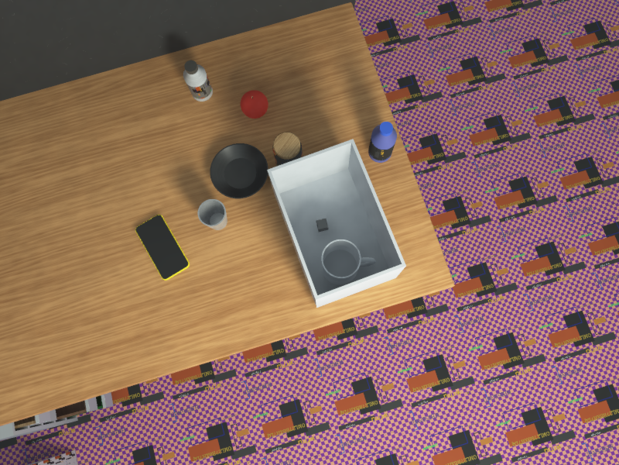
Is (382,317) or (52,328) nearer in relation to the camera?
(52,328)

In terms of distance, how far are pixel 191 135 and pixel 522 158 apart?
4.941 ft

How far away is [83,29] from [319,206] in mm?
685

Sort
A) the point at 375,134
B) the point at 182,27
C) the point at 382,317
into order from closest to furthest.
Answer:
the point at 375,134 → the point at 182,27 → the point at 382,317

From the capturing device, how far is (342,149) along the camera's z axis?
1.23 m

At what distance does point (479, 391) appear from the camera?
2.12 m

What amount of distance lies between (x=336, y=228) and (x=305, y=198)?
0.352 feet

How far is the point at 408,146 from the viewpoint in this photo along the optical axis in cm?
235.0

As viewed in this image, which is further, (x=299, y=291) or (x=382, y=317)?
(x=382, y=317)

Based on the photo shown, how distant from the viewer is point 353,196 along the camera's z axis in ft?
4.46

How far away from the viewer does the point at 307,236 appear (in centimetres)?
133.8

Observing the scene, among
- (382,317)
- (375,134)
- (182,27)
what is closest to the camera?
(375,134)

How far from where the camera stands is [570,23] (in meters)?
2.46

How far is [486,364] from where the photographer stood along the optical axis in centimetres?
213.9

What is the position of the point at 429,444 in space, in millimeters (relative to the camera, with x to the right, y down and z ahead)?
(448, 793, 2078)

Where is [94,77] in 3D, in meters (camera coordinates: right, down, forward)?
(-0.562, -0.406, 1.453)

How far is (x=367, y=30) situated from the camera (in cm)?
248.1

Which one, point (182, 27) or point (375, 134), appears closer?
point (375, 134)

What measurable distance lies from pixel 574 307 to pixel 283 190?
4.713 ft

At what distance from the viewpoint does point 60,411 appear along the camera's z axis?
203.9cm

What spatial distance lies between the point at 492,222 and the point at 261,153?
1257 millimetres

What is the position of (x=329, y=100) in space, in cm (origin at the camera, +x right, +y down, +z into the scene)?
(5.1, -33.8, 142.1)

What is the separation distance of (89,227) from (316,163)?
0.58 metres
